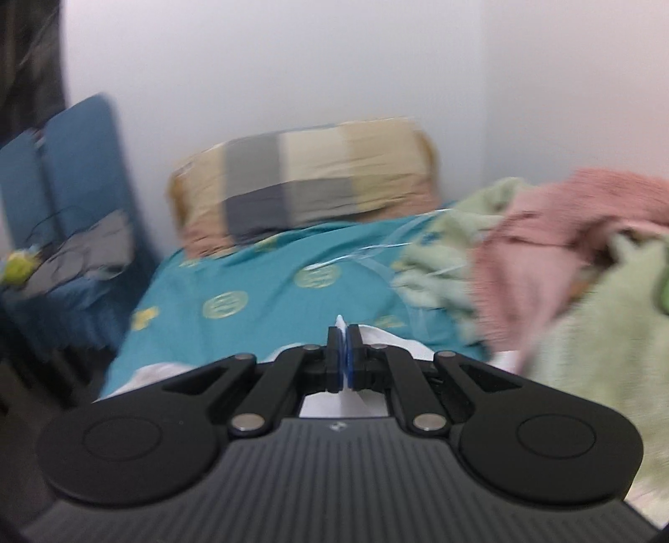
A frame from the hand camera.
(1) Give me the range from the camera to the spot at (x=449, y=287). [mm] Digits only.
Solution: 469
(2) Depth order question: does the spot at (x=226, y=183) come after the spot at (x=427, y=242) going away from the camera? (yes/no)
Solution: yes
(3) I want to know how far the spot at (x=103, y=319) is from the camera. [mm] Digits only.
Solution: 714
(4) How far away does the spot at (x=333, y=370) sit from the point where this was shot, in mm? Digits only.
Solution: 89
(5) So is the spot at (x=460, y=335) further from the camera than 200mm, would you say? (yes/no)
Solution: yes
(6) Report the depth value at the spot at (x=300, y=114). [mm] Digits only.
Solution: 916
